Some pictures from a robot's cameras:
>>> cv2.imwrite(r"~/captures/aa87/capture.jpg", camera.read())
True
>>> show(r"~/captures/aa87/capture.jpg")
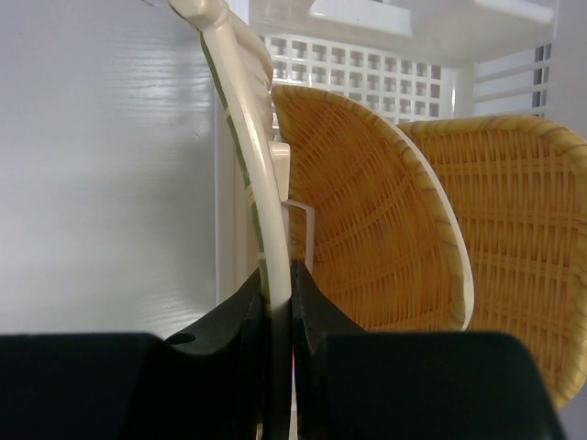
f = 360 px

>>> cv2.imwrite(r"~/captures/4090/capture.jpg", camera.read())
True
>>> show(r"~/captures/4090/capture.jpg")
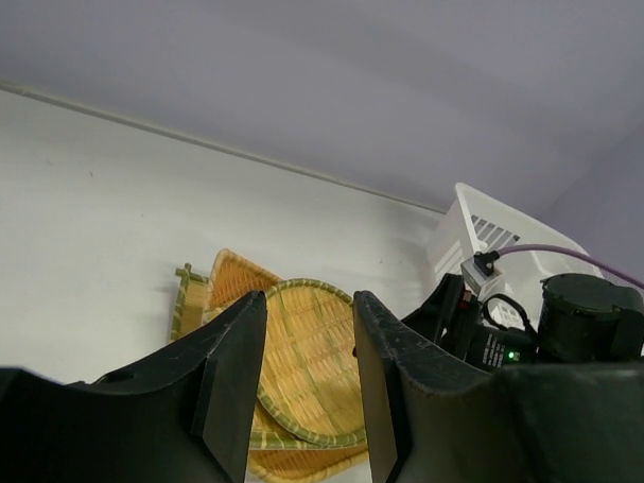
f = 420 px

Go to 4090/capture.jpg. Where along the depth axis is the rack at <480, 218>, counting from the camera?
736 mm
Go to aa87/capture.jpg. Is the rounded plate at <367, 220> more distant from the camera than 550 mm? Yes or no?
No
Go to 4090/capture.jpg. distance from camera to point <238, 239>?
605 mm
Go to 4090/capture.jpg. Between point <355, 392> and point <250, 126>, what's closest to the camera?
Point <355, 392>
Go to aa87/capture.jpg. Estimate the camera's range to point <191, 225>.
325 mm
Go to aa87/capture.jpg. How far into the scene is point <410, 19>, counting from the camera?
334 mm
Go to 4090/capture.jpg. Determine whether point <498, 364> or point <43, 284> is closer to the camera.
Point <498, 364>
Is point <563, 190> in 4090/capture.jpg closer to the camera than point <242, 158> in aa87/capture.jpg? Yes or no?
No
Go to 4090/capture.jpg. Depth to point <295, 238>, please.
662 mm
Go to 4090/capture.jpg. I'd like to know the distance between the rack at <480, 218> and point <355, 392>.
434 mm
